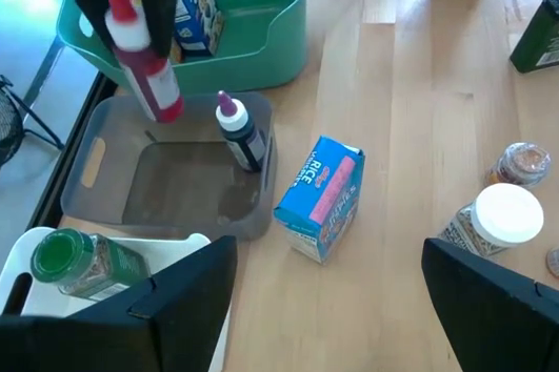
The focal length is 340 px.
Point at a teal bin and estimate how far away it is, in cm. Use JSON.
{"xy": [257, 62], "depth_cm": 38.5}
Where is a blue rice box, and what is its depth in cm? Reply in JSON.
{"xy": [316, 210], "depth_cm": 23.8}
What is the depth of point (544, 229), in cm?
33.4
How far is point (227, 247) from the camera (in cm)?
9.7
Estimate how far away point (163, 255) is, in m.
0.347
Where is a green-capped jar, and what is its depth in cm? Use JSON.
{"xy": [81, 262], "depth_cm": 26.6}
